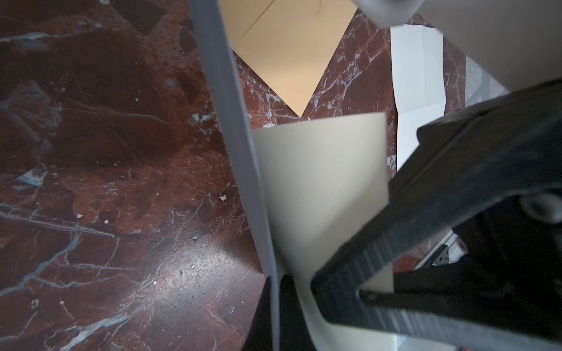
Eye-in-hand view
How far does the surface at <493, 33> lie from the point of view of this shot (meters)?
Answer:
0.066 m
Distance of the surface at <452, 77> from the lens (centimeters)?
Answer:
43.5 cm
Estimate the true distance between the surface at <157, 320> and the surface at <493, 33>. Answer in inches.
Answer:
10.4 in
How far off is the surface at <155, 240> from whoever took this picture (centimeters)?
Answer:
16.5 cm
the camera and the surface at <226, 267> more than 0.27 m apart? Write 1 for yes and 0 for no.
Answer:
0
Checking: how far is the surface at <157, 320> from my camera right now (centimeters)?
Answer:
17.1 cm
